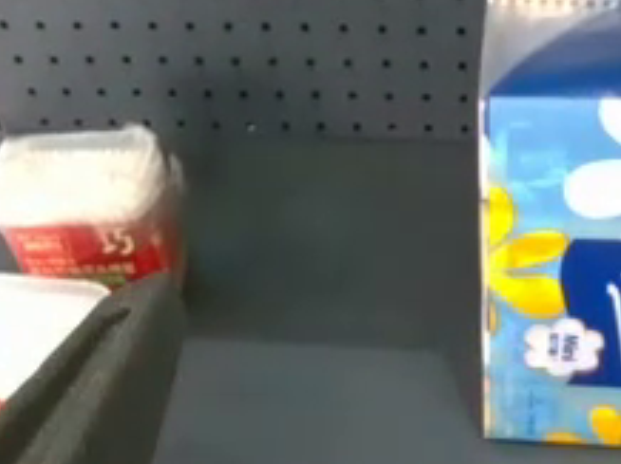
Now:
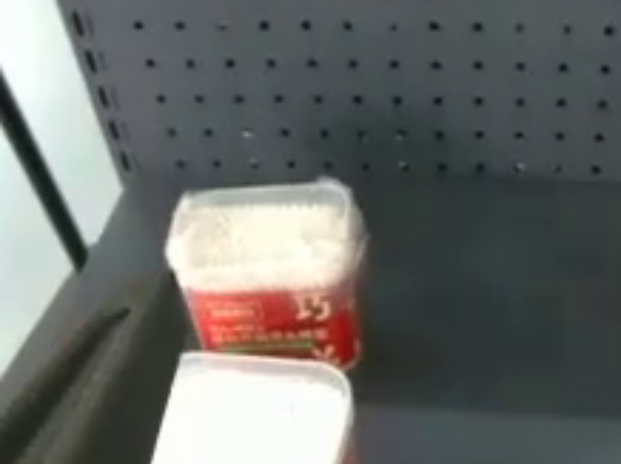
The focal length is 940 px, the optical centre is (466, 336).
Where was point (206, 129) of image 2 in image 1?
[63, 88]
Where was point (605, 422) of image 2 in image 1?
[391, 352]
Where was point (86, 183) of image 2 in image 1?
hidden
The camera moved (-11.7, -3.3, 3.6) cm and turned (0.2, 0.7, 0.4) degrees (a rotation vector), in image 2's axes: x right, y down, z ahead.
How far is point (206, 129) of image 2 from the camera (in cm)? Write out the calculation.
Match in image 1: (63, 88)
Lens distortion: small
Corrected for the turn = (63, 88) rotated by (-0.2, -0.7, -0.4) degrees = (48, 93)
Parallax in x = 48 - 206 = -158 px
Pixels from centre = 48 - 466 = -418 px
Depth = (focal length * move right - pixels from centre * move ahead) / parallax = (940 * (-11.7) - (-418) * 3.6) / (-158) = (-10998 - (-1504.8)) / (-158) = -9493.2 / (-158) = 60.1 cm
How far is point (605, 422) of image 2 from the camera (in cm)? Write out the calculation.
Match in image 1: (391, 352)
Lens distortion: small
Corrected for the turn = (391, 352) rotated by (-0.2, -0.7, -0.4) degrees = (380, 356)
Parallax in x = 380 - 605 = -225 px
Pixels from centre = 380 - 466 = -86 px
Depth = (focal length * move right - pixels from centre * move ahead) / parallax = (940 * (-11.7) - (-86) * 3.6) / (-225) = (-10998 - (-309.6)) / (-225) = -10688.4 / (-225) = 47.5 cm
